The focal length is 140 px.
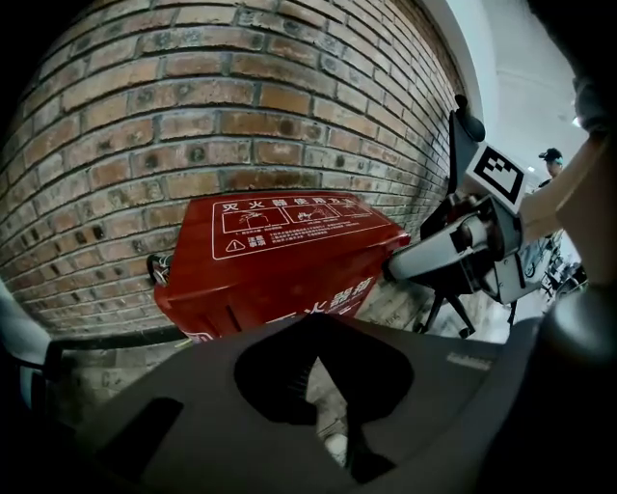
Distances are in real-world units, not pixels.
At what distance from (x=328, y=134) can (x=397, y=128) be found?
0.316 meters

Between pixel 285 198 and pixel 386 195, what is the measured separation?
510 millimetres

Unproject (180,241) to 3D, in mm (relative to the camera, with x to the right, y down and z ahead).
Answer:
(-146, -4, 132)

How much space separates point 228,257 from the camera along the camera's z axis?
132 mm

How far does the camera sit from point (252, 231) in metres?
0.166

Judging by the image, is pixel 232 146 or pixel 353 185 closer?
pixel 232 146

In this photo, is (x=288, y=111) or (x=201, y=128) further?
(x=288, y=111)

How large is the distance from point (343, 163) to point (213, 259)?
16.05 inches

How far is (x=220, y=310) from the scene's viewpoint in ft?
0.409

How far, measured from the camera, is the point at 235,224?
0.169 m

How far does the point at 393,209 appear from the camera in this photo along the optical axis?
2.212 feet

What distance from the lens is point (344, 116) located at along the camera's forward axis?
0.299m

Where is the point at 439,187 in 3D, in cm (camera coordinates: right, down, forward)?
(101.0, -45.5, 87.9)

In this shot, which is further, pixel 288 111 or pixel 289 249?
pixel 288 111

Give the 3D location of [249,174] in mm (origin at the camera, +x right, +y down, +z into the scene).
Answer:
(-133, -155, 284)

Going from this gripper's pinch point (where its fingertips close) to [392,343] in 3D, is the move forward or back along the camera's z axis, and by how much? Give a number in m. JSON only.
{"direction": "back", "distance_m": 0.058}

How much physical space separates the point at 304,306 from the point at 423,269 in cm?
16.0

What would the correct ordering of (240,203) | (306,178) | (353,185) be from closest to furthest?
(240,203), (306,178), (353,185)

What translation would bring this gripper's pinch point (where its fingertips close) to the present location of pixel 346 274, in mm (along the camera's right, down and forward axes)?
(44, -11, 95)

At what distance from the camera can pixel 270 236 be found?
0.541 ft

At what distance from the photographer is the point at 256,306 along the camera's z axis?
0.484 feet

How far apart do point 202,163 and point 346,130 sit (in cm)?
35.6

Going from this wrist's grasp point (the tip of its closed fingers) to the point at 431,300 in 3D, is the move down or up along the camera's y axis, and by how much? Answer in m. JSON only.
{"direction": "down", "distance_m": 0.305}

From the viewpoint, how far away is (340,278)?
0.667 feet

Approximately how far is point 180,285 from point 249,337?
94mm

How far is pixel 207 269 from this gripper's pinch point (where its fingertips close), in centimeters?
10.7

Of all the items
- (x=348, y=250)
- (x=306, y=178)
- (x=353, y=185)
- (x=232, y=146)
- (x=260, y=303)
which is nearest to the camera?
(x=260, y=303)
